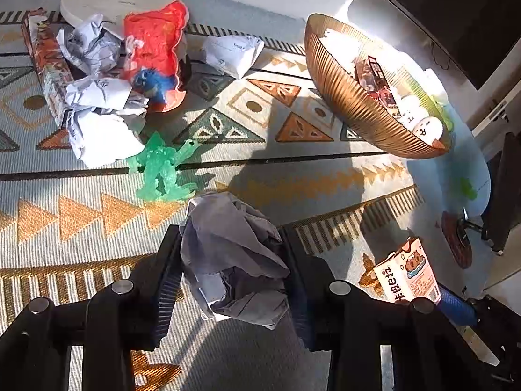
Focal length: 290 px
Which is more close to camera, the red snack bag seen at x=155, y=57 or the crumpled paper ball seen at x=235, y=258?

The crumpled paper ball.

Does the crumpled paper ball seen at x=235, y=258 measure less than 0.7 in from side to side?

No.

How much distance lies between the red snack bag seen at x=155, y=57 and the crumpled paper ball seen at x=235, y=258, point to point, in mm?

149 mm.

